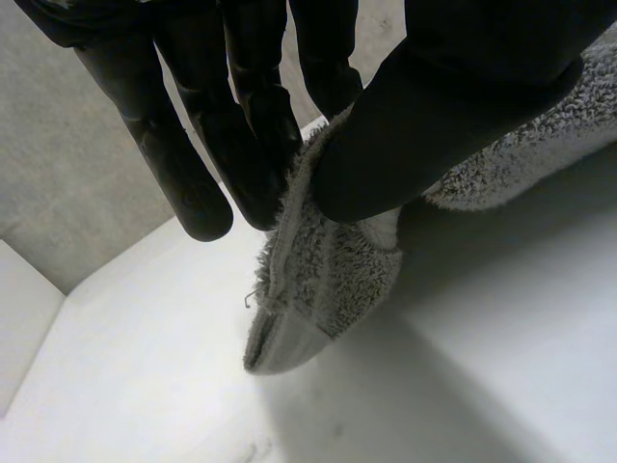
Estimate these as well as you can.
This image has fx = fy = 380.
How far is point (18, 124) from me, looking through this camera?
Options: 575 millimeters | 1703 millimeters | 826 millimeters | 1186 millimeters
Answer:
575 millimeters
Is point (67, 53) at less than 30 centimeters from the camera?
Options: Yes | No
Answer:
No
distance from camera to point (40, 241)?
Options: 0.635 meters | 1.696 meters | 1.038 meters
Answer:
0.635 meters
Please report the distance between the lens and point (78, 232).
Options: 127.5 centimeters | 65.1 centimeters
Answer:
65.1 centimeters
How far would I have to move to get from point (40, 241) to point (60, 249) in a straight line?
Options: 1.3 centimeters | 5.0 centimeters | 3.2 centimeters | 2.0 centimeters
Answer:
3.2 centimeters
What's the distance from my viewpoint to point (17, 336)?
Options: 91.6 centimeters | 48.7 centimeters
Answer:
48.7 centimeters
